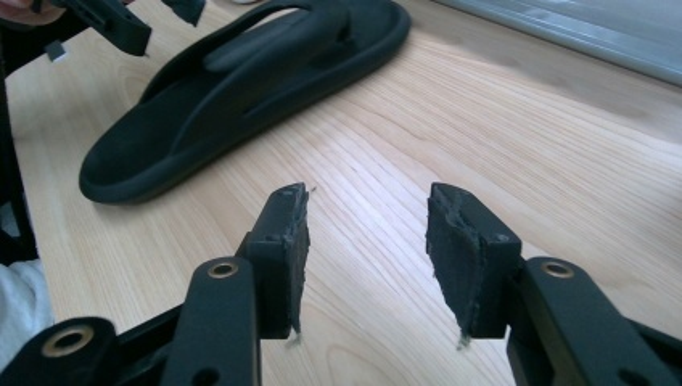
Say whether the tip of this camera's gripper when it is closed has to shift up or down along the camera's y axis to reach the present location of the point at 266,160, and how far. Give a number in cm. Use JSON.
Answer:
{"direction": "up", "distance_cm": 3.0}

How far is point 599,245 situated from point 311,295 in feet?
0.489

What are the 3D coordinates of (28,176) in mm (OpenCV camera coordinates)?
(-281, -15, 312)

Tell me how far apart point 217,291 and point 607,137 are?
0.763 ft

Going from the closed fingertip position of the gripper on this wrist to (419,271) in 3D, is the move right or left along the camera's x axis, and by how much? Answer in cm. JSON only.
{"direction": "right", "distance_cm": 3.3}

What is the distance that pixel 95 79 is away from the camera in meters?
0.380

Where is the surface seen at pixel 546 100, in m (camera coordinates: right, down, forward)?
(0.135, -0.060, 0.227)

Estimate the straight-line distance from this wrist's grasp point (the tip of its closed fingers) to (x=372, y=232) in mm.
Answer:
94

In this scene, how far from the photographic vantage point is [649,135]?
19.8 cm

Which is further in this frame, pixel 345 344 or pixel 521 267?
pixel 345 344

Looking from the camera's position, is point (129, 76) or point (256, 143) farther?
point (129, 76)

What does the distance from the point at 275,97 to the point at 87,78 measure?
0.278 meters

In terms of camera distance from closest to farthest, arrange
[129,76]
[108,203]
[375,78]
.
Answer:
1. [108,203]
2. [375,78]
3. [129,76]

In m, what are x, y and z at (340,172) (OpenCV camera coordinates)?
(0.000, -0.013, 0.234)

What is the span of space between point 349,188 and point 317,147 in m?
0.046

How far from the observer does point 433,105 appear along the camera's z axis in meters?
0.247

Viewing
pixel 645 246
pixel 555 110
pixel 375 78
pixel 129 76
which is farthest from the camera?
pixel 129 76

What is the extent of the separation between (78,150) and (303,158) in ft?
0.735

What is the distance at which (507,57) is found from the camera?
25.7 cm

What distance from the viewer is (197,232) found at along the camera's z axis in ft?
0.768

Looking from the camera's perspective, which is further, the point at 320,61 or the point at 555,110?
the point at 320,61

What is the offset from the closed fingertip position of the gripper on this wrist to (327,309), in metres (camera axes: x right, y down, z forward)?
(-0.016, 0.056, 0.074)

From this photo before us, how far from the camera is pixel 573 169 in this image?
0.197 metres

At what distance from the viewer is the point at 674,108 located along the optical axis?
8.02 inches

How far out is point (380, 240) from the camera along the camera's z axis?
201 millimetres

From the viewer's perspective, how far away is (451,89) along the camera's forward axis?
25.2cm

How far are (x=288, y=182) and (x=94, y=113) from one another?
24.5 cm
